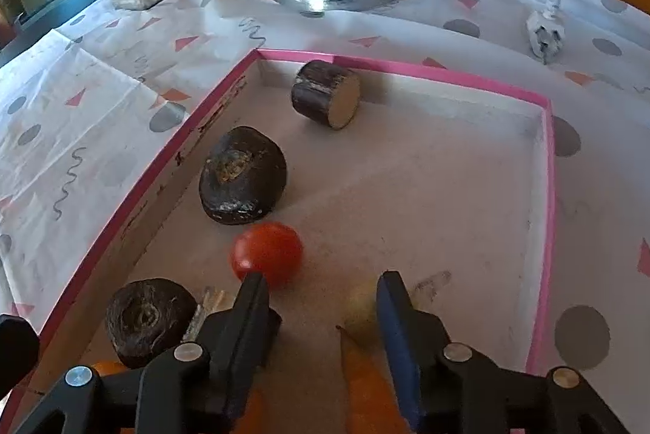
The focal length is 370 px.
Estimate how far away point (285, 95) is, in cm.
23.7
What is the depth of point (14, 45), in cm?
52.1
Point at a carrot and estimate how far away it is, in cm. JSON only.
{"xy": [374, 402], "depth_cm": 11.2}
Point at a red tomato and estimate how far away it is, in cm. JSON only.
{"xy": [268, 253], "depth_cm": 14.6}
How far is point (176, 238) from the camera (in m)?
0.183
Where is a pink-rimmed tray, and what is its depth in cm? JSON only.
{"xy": [549, 183], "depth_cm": 14.1}
